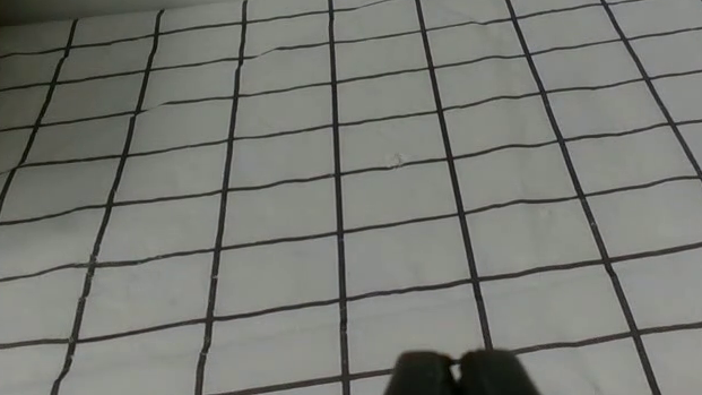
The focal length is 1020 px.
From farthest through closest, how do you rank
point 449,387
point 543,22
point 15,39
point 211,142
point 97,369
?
point 15,39 > point 543,22 > point 211,142 > point 97,369 > point 449,387

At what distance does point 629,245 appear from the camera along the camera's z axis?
37.5cm

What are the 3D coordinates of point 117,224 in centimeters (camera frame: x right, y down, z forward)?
(-9.7, 1.1, 43.5)

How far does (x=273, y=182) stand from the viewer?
445mm

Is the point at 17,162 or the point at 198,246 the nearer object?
the point at 198,246

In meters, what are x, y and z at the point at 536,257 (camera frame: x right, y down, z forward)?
(0.069, 0.022, 0.379)

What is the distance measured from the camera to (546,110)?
0.459m

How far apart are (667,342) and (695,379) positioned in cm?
1.8

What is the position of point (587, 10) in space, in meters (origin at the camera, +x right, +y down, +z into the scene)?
(0.125, -0.099, 0.532)

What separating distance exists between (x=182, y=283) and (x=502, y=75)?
7.41 inches

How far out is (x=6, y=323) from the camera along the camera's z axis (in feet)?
1.292

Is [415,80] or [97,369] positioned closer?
[97,369]

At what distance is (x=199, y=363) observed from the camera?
0.362 m

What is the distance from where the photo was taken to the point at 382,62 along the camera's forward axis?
51.7 centimetres

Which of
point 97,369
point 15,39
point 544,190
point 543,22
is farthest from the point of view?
point 15,39

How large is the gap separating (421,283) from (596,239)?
0.225ft

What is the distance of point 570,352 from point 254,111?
8.65 inches

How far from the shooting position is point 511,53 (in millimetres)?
505

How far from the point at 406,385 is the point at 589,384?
234 mm

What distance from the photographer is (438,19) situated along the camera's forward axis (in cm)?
54.6

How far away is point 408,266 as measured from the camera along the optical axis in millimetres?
386

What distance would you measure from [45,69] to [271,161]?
0.170 metres

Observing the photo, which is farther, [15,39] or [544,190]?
[15,39]
